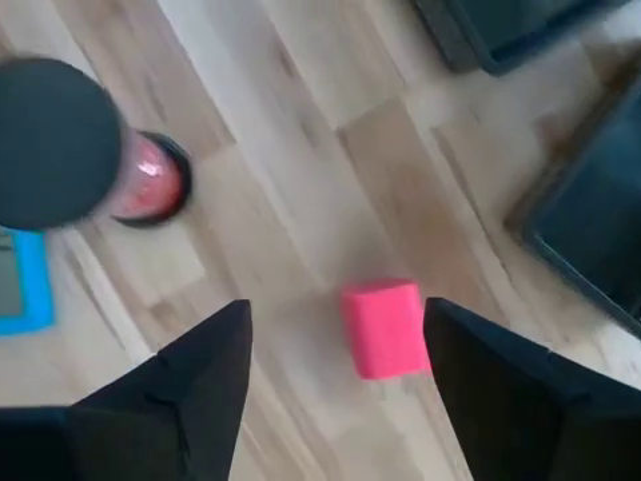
Depth check: which is nearer the camera, pixel [95, 457] or pixel [538, 324]? Tell me briefly.
Pixel [95, 457], it seems.
Please report the distance between the lens and pixel [44, 305]. Report lengths in inches. Tell me briefly.
Close to 7.8 inches.
What depth would a depth sensor at the camera report for pixel [212, 209]? Report lengths in inches. Tell me briefly.
Around 8.3 inches.
Tell me the distance from the viewpoint to pixel [275, 54]. Report lengths in inches. Answer in a sentence.
The depth is 8.3 inches.
Depth of pixel [287, 277] from the viewer? Report lengths in inches. Tell me briefly.
Close to 8.5 inches.
Tell me the distance from the viewpoint to pixel [605, 242]. Report lengths in inches. Tell me briefly.
Roughly 8.9 inches from the viewpoint.
